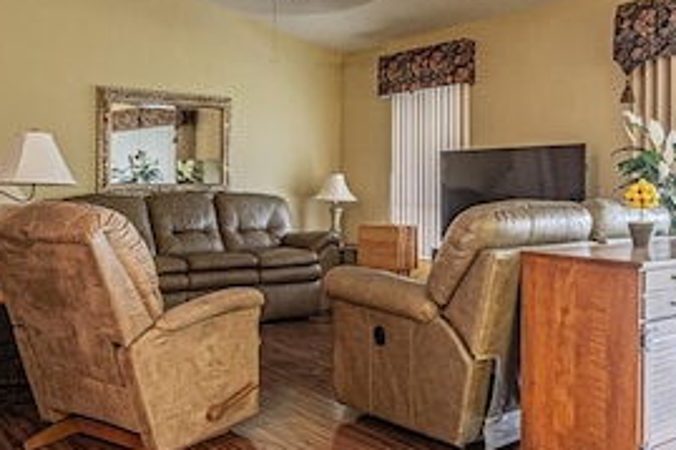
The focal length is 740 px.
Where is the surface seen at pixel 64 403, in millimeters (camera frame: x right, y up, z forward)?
(-1123, -729, 2989)

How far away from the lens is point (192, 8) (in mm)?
6551

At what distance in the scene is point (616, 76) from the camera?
16.6 feet

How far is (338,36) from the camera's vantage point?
23.1 feet

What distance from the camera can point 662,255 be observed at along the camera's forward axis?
106 inches

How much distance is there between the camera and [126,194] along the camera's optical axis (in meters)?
6.00

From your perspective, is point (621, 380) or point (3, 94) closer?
point (621, 380)

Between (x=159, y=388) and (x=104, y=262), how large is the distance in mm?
533

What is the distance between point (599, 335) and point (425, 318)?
679mm

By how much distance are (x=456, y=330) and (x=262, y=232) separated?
3.79m

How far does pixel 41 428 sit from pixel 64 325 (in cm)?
77

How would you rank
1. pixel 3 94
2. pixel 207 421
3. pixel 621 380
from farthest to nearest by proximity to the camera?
pixel 3 94, pixel 207 421, pixel 621 380

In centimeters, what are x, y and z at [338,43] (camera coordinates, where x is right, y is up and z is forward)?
(-1, 178, 729)

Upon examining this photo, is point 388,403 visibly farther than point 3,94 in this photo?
No

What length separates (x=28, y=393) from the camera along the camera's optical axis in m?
3.78

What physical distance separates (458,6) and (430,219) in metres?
1.87

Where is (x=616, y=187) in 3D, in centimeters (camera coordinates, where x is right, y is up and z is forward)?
(187, 25, 507)

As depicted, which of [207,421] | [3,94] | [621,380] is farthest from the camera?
[3,94]

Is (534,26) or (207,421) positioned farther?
(534,26)

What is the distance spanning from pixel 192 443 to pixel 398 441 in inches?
34.2

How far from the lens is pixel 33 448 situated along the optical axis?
118 inches

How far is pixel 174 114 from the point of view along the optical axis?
256 inches

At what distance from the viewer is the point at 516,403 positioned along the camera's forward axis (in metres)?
3.11
